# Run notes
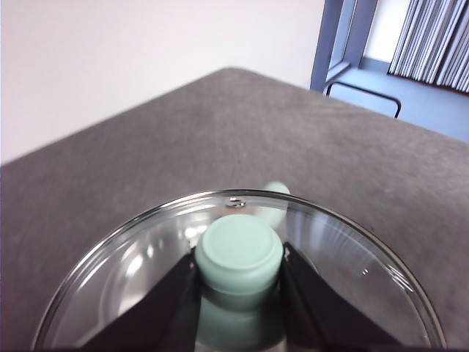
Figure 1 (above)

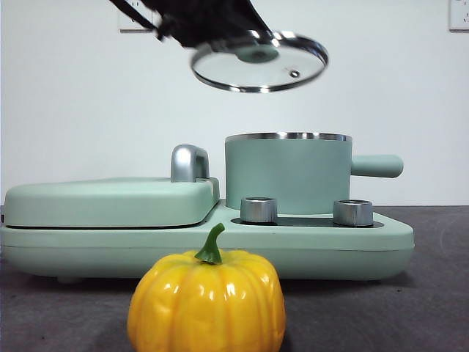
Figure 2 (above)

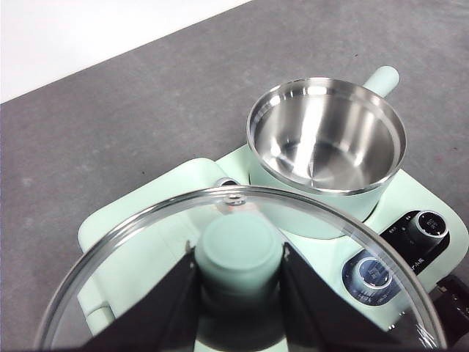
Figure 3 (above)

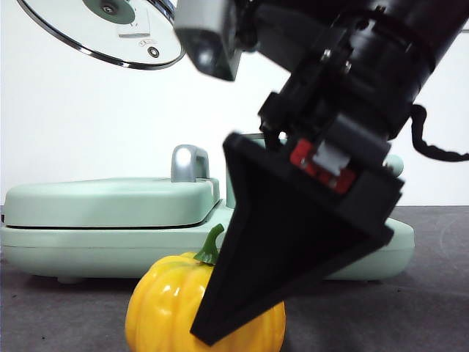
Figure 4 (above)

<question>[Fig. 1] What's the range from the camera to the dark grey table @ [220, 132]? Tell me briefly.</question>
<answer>Estimated at 66.0 cm.</answer>
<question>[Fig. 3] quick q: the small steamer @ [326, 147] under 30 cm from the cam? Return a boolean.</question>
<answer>False</answer>
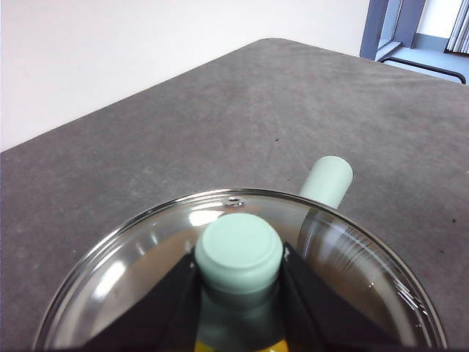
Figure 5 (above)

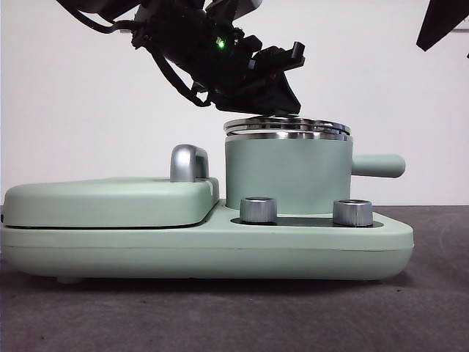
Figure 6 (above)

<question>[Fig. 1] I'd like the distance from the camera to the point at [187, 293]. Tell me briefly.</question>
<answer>Maybe 9.0 cm.</answer>
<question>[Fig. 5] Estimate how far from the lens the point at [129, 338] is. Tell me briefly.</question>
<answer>I'd estimate 7.0 cm.</answer>
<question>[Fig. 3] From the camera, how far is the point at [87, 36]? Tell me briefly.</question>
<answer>Around 58.9 cm.</answer>
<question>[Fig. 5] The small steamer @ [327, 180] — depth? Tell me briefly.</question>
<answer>It's about 23.6 cm away.</answer>
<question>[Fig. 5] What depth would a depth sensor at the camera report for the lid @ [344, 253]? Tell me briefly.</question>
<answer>Roughly 16.3 cm.</answer>
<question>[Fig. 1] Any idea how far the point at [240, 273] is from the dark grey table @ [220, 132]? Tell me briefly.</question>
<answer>57.5 cm</answer>
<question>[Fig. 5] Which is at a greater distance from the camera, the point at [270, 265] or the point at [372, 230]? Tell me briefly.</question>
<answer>Farther: the point at [372, 230]</answer>
